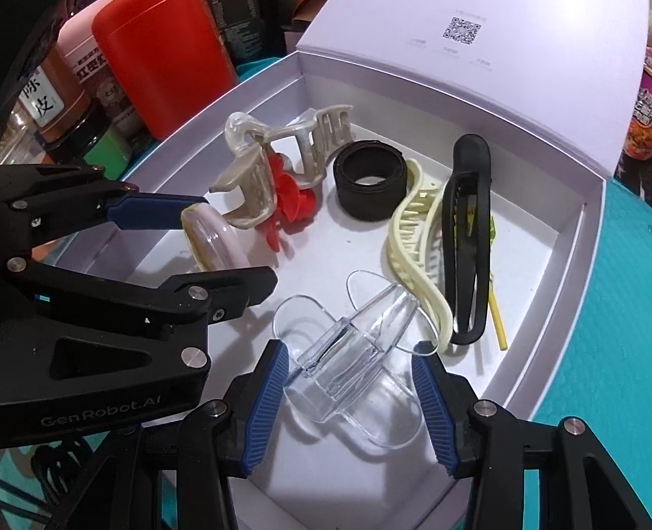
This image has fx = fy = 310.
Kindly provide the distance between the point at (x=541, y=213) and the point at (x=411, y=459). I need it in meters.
About 0.156 meters

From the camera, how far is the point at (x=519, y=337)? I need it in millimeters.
About 130 millimeters

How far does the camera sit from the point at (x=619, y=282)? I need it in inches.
About 5.2 inches

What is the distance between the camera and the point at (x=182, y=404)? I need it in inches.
About 2.9 inches

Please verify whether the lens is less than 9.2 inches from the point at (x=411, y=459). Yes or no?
Yes

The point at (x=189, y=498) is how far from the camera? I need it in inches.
About 1.8 inches

